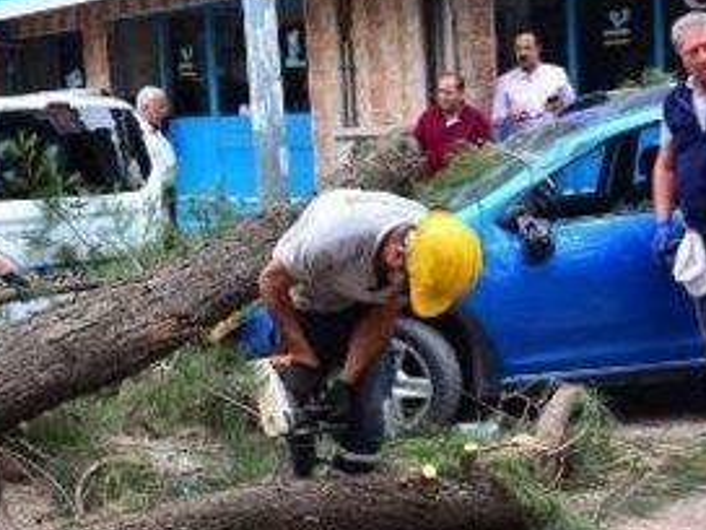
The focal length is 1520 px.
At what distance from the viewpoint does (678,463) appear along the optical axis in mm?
6062

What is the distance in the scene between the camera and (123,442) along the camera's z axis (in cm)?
582

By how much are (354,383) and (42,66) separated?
576 inches

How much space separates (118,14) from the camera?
16799 millimetres

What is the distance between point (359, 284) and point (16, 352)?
1111mm

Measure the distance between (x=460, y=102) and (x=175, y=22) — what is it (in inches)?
329

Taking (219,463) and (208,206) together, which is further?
(208,206)

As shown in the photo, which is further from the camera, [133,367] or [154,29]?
[154,29]

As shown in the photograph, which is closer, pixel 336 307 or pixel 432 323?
pixel 336 307

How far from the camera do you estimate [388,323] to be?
5036 mm

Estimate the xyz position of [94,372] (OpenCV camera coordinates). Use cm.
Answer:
(-86, 36, 502)

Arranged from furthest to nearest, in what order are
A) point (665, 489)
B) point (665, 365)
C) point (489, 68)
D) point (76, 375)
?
1. point (489, 68)
2. point (665, 365)
3. point (665, 489)
4. point (76, 375)

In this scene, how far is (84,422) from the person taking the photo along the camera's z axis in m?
5.71

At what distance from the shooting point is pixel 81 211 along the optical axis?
756cm

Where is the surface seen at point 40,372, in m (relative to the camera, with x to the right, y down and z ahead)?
(-1.00, 0.34, 4.78)

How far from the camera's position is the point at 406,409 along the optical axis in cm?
678

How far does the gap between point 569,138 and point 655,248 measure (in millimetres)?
640

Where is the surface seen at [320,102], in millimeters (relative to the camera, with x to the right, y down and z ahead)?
(-302, -1483, 13996)

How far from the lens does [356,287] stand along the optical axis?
4.81m

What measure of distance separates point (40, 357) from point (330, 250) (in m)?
1.00

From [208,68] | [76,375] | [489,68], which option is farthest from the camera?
[208,68]

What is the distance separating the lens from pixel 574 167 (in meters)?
6.99

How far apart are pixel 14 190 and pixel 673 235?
4.40 metres
